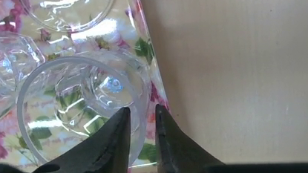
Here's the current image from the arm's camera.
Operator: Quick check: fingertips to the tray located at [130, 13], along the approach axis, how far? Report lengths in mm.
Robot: 73 millimetres
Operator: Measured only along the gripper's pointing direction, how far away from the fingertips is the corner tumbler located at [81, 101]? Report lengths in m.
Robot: 0.042 metres
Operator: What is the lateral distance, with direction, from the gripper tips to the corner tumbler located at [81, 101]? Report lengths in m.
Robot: 0.047 metres left
